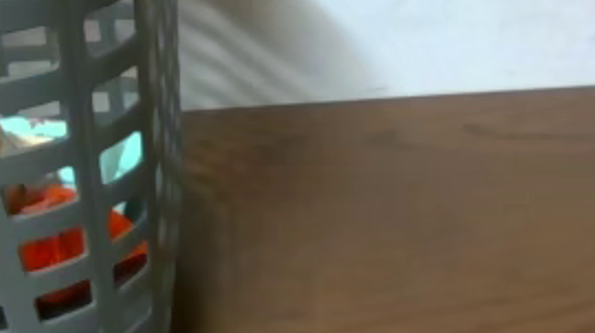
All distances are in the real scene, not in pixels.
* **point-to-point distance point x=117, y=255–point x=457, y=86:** 446mm
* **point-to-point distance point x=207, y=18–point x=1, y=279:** 397mm
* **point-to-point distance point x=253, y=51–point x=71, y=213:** 397mm
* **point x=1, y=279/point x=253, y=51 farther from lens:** Point x=253, y=51
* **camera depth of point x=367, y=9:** 594mm
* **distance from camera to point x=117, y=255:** 248mm
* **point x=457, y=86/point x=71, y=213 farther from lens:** Point x=457, y=86
